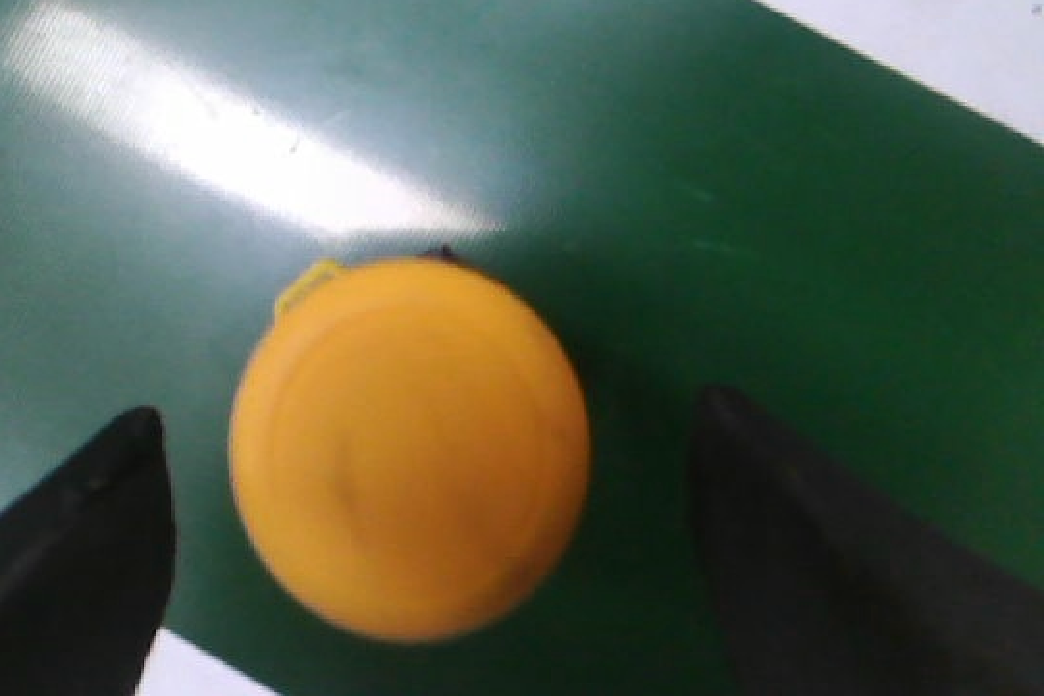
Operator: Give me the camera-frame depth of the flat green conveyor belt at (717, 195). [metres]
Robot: around 0.173 m
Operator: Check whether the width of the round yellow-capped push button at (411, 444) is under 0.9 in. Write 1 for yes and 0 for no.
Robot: 0
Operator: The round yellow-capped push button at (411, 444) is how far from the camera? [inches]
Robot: around 4.3 in
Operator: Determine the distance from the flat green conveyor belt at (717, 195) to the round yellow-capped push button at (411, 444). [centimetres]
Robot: around 9.0 cm
